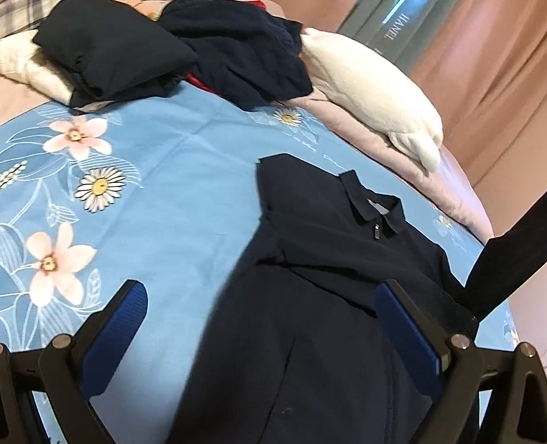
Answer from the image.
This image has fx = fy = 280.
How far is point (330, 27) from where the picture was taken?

1.099 m

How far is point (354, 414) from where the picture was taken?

0.241 m

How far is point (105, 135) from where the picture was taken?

0.328 m

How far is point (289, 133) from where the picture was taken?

0.599 m

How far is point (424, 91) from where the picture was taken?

1.220 m

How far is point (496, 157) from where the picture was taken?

1.326 m

